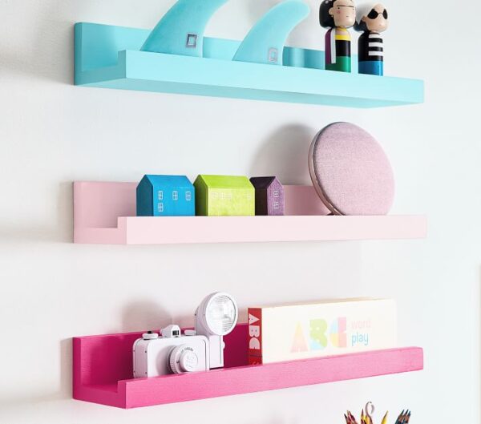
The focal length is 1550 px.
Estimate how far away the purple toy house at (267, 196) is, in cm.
296.1
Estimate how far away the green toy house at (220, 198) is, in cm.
287.5
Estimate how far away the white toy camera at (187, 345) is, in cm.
285.0
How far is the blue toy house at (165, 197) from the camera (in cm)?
279.9
